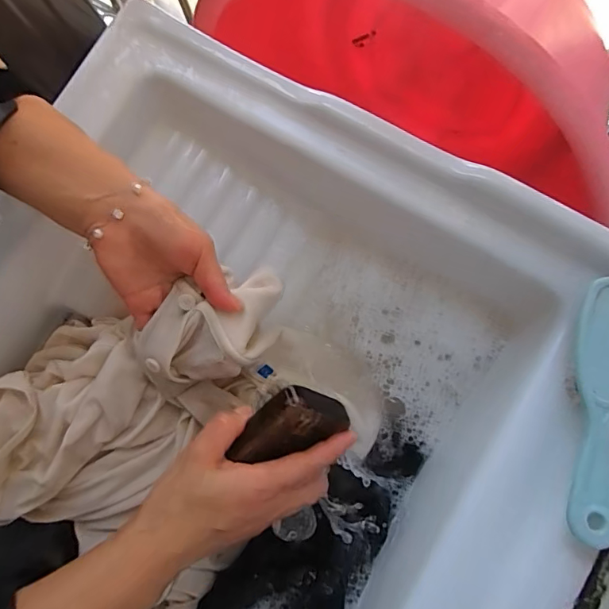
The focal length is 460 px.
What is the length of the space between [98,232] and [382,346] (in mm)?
246

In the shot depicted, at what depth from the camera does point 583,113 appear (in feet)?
1.142

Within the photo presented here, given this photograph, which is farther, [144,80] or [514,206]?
[144,80]

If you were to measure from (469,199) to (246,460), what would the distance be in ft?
0.803

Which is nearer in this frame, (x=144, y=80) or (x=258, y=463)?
(x=258, y=463)

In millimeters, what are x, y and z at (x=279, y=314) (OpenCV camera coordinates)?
(-22, 8, 414)

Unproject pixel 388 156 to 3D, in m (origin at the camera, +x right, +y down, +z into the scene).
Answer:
(0.065, -0.113, 0.352)

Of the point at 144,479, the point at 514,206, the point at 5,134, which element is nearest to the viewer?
the point at 5,134

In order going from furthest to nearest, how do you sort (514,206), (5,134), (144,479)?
1. (144,479)
2. (514,206)
3. (5,134)

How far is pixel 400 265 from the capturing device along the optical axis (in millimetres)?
415

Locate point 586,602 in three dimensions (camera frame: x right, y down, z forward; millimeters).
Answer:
(169, 178, 271)

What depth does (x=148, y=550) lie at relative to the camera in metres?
0.276

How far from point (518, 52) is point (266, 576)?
451mm

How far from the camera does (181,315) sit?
351 millimetres

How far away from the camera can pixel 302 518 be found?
363 millimetres

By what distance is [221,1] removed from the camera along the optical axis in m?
0.455

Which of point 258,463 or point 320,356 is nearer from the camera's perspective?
point 258,463

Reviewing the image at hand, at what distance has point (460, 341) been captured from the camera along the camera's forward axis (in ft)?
1.320

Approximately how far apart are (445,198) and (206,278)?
0.611 ft

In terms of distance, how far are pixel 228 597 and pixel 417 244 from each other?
32.3 cm

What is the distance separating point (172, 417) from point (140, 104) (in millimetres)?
271

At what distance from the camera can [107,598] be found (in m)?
0.261

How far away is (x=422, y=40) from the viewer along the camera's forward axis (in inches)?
24.00
